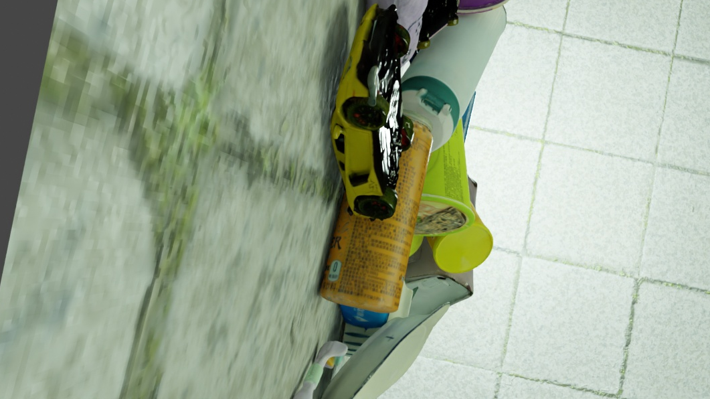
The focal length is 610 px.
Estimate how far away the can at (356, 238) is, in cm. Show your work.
Opposite edges: (414, 122), (373, 312)
True size across the view: about 14.5 cm
Apparent size = sqrt((414 - 373)^2 + (312 - 122)^2) = 194 px
Depth = focal length * true size / apparent size = 610 * 14.5 / 194 = 45.6 cm
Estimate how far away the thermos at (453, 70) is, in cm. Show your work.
Opposite edges: (506, 15), (430, 148)
True size across the view: about 14.7 cm
Apparent size = sqrt((506 - 430)^2 + (148 - 15)^2) = 153 px
Depth = focal length * true size / apparent size = 610 * 14.7 / 153 = 58.6 cm
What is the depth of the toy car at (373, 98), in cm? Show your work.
Opposite edges: (375, 4), (368, 217)
True size across the view: about 12.7 cm
Apparent size = sqrt((375 - 368)^2 + (217 - 4)^2) = 213 px
Depth = focal length * true size / apparent size = 610 * 12.7 / 213 = 36.4 cm
